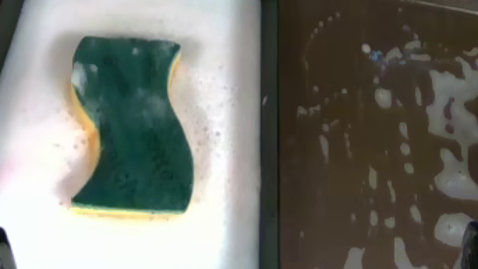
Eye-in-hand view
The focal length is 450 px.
Input: How far do I need to slide sideways to line up with the green sponge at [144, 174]? (Unit: cm) No need to be exact. Positive means left.
Output: +6
Input: What's the along-axis gap between the gripper tips and the green sponge? (Unit: cm) No need to be exact.
Output: 15
